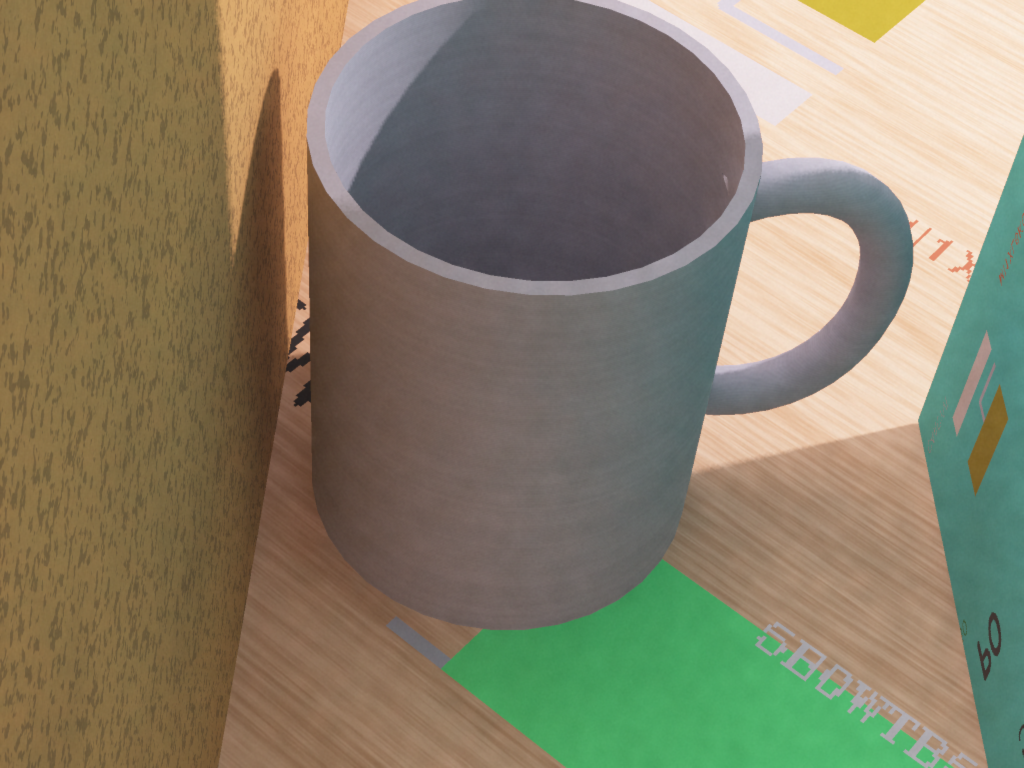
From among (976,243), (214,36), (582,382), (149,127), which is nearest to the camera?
(149,127)

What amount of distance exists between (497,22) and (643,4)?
0.16 metres

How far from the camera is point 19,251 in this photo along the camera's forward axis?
0.536 ft

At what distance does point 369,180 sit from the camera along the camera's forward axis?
355 mm

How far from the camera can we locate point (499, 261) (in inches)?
15.45

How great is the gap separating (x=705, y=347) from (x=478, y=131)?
0.225 feet

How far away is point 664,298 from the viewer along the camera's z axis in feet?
0.99

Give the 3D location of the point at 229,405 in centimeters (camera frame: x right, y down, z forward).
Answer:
(-4.7, 0.4, 31.4)

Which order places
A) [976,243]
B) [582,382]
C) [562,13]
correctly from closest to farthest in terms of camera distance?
[582,382]
[562,13]
[976,243]

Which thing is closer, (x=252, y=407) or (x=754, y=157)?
(x=754, y=157)

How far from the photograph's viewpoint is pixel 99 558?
21.2cm

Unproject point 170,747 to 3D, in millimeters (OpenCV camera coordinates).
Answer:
(-50, 54, 280)

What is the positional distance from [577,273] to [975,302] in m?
0.08

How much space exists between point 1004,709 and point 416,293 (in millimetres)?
135

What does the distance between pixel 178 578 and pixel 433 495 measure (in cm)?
7.2

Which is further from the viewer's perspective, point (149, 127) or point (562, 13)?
point (562, 13)

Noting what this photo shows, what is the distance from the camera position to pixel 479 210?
0.38 m

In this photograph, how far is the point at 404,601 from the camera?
0.37 m

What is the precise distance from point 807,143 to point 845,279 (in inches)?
1.79

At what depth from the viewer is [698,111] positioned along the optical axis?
0.34 meters

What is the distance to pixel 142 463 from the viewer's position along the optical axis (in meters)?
0.23

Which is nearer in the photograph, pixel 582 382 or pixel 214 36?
pixel 214 36

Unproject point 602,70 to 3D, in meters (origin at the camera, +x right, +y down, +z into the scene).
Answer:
(0.017, -0.058, 0.350)
